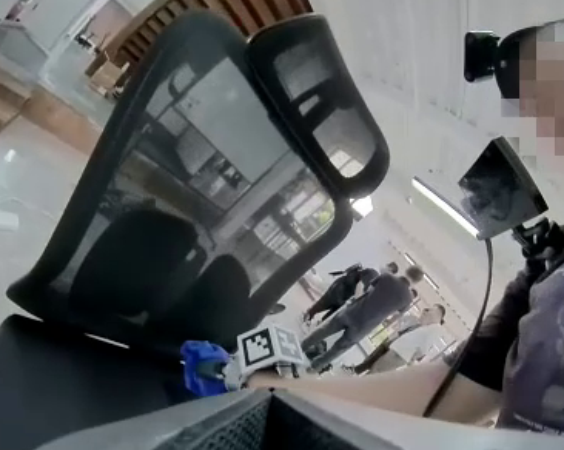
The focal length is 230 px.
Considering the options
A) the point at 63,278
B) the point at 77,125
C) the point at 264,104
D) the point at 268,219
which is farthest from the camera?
the point at 77,125

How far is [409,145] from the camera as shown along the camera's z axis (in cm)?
320.1

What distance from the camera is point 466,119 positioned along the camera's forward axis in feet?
6.730

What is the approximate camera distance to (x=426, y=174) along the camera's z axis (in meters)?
3.313

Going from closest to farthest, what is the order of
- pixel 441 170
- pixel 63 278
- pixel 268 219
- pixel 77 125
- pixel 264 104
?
pixel 63 278 → pixel 264 104 → pixel 268 219 → pixel 77 125 → pixel 441 170

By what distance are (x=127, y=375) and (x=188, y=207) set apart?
382 millimetres

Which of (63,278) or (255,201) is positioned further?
(255,201)

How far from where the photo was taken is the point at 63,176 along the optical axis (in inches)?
51.40

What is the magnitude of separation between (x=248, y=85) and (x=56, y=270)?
0.409 m

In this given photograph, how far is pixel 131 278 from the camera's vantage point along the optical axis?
0.345 m

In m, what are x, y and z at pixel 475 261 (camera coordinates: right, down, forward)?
(3.027, 0.423, 3.060)

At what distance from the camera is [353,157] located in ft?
1.619

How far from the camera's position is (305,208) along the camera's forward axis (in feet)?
1.655

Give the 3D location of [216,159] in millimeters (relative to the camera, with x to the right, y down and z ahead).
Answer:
(-103, -107, 372)

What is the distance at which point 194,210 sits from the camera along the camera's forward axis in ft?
1.228

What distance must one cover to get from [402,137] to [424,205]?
1169mm

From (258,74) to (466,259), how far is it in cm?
472.5

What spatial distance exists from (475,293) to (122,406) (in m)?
5.666

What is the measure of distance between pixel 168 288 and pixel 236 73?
38.1cm

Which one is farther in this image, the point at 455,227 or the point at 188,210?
the point at 455,227

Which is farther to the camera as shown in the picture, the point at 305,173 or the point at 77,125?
the point at 77,125

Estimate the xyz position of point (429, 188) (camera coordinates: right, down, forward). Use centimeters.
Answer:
(200.0, -56.2, 298.4)

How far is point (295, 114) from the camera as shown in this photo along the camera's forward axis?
16.54 inches
